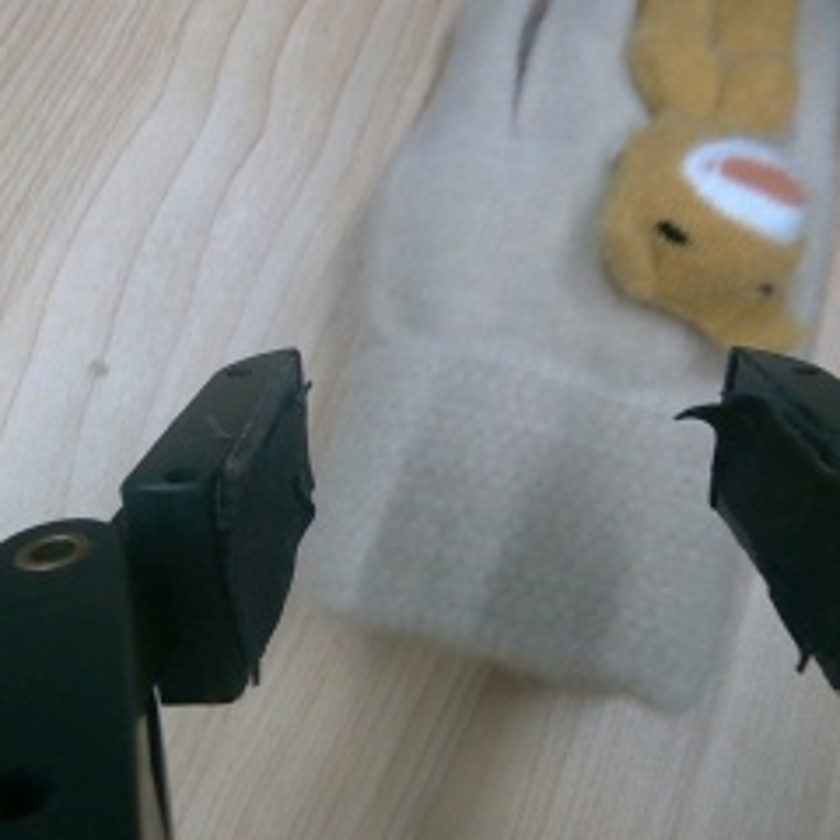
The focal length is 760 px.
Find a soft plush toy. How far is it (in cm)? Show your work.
Position in the image: (705, 204)
Endpoints: (617, 175), (796, 175)
Span in pixels = 796 - 617 = 179 px
Real span ≈ 3.0 cm
Distance = focal length * real span / span in pixels = 760 * 3.0 / 179 = 12.7 cm
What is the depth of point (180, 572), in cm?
7.5
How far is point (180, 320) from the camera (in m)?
0.171
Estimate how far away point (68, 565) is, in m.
0.070
